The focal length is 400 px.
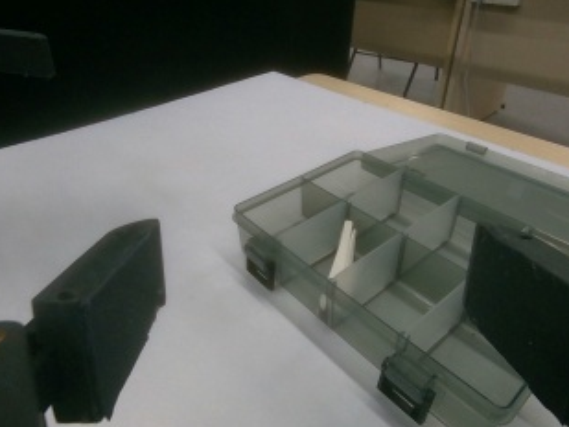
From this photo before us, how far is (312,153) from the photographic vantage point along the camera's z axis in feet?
1.41

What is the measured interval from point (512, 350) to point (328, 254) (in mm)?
222

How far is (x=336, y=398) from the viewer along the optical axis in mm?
208

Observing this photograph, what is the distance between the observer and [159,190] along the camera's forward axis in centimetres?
37.8

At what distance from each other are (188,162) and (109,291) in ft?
1.22

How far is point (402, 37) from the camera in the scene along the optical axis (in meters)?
1.72

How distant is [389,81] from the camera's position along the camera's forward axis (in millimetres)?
2460

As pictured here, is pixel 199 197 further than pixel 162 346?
Yes

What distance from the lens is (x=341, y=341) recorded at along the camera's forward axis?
0.24 meters

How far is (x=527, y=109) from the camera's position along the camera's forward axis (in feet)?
6.68

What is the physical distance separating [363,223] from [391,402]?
0.370 ft

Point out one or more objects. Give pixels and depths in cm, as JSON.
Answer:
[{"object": "box", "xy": [404, 260], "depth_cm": 25.8}]

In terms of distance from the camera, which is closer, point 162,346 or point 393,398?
point 393,398

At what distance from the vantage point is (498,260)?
3.03 inches

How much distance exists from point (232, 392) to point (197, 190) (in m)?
0.21

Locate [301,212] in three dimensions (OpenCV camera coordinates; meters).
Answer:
(0.013, -0.001, 0.324)

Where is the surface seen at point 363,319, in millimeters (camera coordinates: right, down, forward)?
(40, 54, 204)

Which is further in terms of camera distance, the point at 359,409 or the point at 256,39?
the point at 256,39
